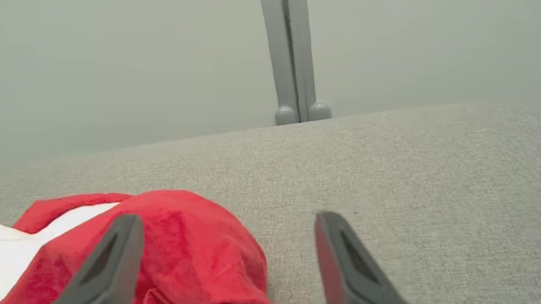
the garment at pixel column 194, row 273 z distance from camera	20.6 centimeters
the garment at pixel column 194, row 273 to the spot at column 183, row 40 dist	67.8 centimeters
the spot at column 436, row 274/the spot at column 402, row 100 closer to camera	the spot at column 436, row 274
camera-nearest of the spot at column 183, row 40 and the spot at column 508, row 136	the spot at column 508, row 136
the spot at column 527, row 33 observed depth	77.4 centimeters
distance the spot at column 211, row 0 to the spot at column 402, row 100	39.0 centimeters
